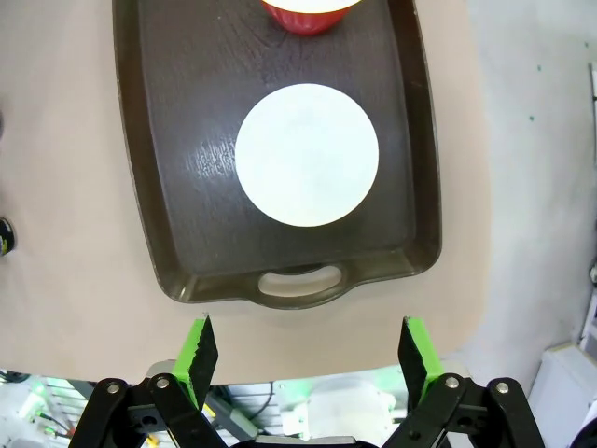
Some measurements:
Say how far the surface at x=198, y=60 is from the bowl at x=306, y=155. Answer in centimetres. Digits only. 14.9
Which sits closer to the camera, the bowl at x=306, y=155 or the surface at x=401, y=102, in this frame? bowl at x=306, y=155
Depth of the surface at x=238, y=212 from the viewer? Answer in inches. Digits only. 12.9
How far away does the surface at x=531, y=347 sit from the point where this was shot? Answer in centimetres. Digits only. 143.9
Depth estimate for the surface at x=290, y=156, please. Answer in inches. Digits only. 10.2
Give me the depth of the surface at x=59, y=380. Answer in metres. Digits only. 0.581
